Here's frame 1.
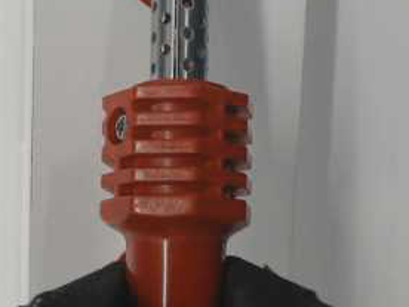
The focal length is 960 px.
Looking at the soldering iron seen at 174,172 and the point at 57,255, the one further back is the point at 57,255.
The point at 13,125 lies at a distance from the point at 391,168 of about 3 inches.
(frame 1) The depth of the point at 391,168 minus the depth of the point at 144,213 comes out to 3 inches.
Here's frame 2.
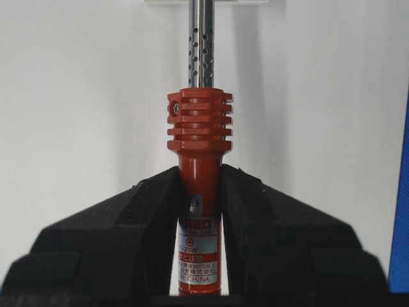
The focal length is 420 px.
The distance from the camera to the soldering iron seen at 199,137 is 6 inches.
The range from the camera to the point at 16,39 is 7 inches.
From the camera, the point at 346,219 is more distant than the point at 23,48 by 2 inches.
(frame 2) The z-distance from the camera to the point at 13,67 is 7 inches.
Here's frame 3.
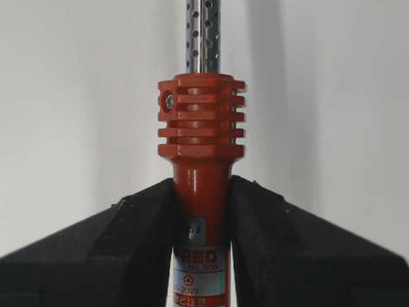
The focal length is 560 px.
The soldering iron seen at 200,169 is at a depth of 6 inches.
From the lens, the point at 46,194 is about 8 inches away.
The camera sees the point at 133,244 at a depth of 4 inches.
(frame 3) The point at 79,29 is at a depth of 8 inches.
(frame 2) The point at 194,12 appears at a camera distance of 6 inches.
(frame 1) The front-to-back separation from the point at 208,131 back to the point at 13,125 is 2 inches.
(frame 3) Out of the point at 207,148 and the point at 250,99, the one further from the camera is the point at 250,99.
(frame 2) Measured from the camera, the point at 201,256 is 6 inches away.
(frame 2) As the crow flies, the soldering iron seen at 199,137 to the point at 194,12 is 2 inches.
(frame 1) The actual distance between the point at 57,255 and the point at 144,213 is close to 2 inches.
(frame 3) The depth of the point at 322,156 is 9 inches.
